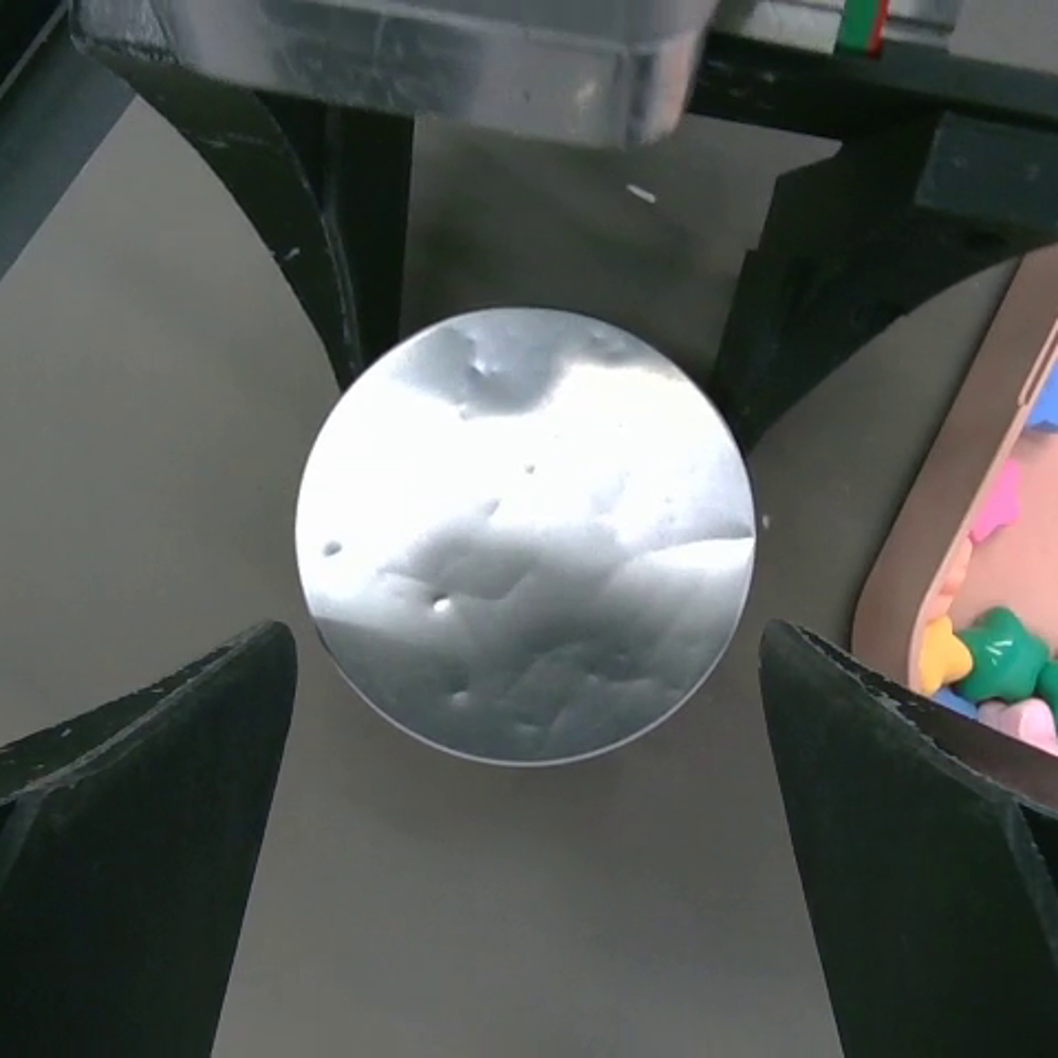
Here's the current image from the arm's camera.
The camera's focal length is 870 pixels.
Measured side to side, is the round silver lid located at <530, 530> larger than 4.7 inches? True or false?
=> False
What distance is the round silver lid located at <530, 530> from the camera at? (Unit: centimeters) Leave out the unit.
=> 15.2
